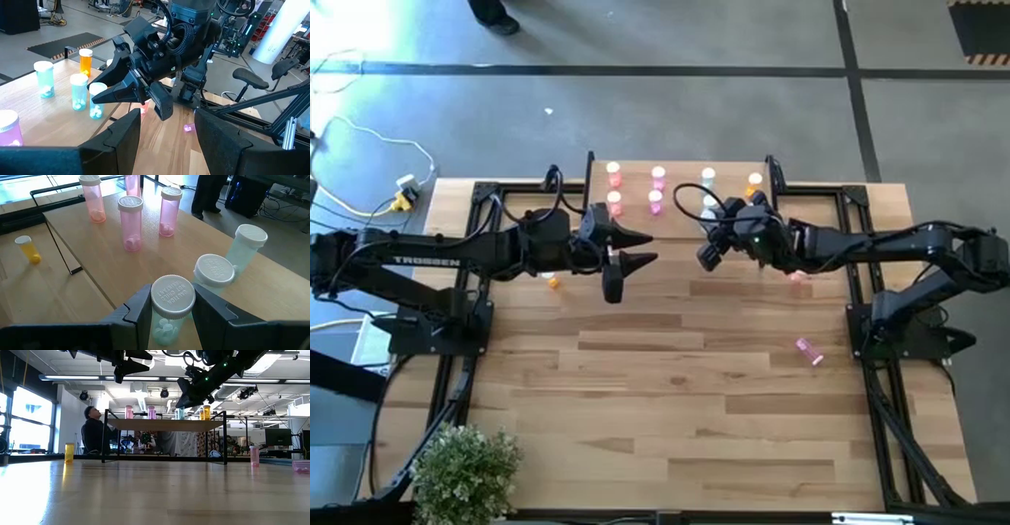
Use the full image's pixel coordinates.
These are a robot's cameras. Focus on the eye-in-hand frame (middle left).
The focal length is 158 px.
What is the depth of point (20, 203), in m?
0.526
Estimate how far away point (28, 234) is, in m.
0.430
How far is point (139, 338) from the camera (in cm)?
6.3
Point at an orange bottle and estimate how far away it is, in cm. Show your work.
Location: (27, 248)
Edge pixels: (20, 236), (39, 262)
Size in pixels = sqrt((39 - 20)**2 + (262 - 236)**2) = 32 px
Physical size ~ 6.7 cm
Depth = focal length * physical size / size in pixels = 158 * 6.7 / 32 = 33.1 cm
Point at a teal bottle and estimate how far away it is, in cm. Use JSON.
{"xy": [169, 313], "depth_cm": 8.2}
